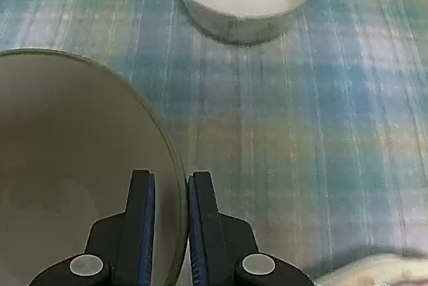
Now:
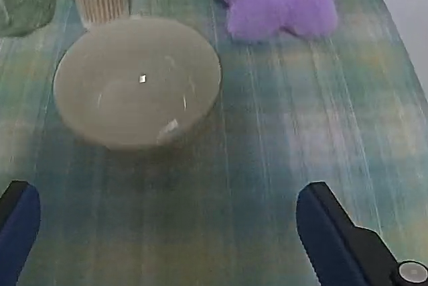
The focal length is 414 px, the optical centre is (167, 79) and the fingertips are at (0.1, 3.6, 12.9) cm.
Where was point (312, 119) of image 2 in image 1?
[378, 32]
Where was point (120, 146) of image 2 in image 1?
[232, 20]
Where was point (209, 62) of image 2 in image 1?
out of view
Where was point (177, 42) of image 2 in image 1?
out of view
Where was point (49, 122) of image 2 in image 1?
[147, 14]
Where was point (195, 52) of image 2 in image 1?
out of view
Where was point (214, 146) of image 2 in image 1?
[299, 43]
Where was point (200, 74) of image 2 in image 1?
out of view
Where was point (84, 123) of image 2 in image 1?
out of view
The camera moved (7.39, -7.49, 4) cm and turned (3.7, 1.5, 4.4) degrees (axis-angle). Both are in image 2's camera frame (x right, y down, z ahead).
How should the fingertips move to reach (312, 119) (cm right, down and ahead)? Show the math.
Match in image 1: (378, 32)
Lens distortion: too large to triangulate
Estimated depth: about 35.2 cm
Right of the camera: about 13.0 cm
Down from the camera: about 3.5 cm
Offset = (right, down, depth) - fingertips = (13.0, 3.5, 35.2) - (0.1, 3.6, 12.9) = (12.9, -0.1, 22.3) cm
Between the fingers? no
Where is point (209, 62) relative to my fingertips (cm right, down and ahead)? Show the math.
Match in image 1: out of view, so can't triangulate
Estimated depth: about 31.3 cm
Right of the camera: about 3.3 cm
Down from the camera: about -1.4 cm
Offset = (right, down, depth) - fingertips = (3.3, -1.4, 31.3) - (0.1, 3.6, 12.9) = (3.2, -5.0, 18.4) cm
Between the fingers? no
